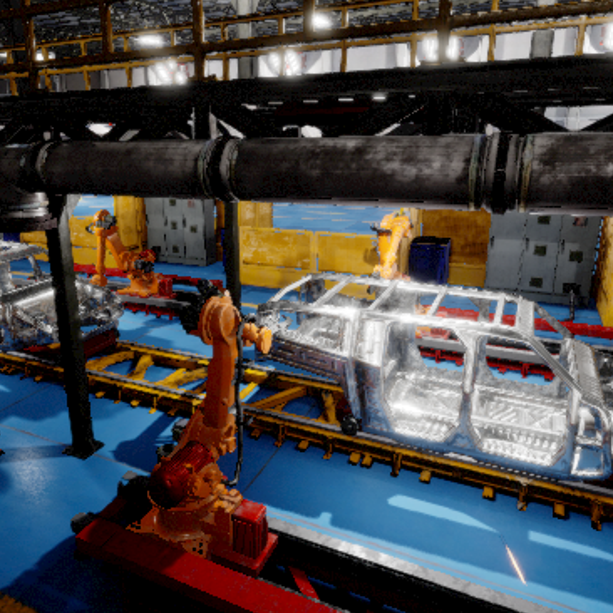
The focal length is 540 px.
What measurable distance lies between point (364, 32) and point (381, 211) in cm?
2223

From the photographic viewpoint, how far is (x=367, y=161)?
3625 mm

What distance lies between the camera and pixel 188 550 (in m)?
4.41

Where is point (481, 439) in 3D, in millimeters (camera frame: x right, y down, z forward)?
(1954, 1492, 6404)

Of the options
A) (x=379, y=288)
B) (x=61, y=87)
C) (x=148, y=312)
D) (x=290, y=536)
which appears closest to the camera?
(x=290, y=536)

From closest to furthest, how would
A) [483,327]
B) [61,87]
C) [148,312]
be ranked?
[483,327] → [148,312] → [61,87]

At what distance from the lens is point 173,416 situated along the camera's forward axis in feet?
24.1

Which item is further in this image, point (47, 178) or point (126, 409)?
point (126, 409)

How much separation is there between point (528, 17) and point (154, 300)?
910 centimetres

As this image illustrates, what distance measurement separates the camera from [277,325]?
6.09 meters

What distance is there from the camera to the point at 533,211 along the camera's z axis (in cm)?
348

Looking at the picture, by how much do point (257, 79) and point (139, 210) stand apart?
12277mm

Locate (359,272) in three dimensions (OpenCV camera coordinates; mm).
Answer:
(1159, -827, 12491)

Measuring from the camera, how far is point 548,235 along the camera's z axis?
11993 mm

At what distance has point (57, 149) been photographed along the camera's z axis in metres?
4.64

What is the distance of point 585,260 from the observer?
1189 centimetres

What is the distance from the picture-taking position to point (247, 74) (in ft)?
49.1

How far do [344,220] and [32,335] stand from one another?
1674 centimetres

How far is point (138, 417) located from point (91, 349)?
1894mm

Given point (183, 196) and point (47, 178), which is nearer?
point (183, 196)

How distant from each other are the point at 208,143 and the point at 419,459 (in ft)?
14.2

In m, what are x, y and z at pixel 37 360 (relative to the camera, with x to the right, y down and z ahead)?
(-4.41, 0.87, 8.42)

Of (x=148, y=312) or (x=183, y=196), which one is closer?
(x=183, y=196)
